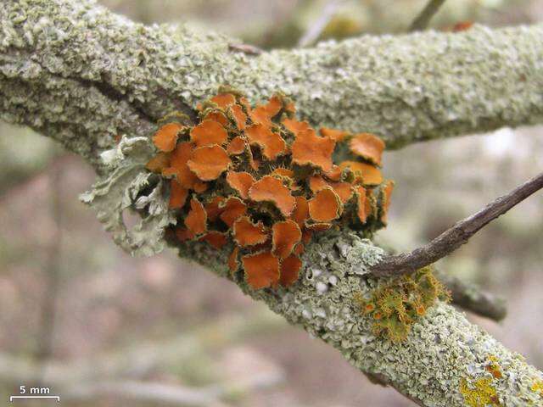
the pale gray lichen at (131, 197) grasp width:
0.8 centimeters
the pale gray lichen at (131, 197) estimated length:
1.2 centimeters
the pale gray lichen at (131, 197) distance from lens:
8.0 centimeters
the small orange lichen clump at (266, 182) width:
2.4 centimeters
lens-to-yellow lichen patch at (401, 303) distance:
7.4 centimeters
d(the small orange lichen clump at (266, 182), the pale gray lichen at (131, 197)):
1.4 centimeters
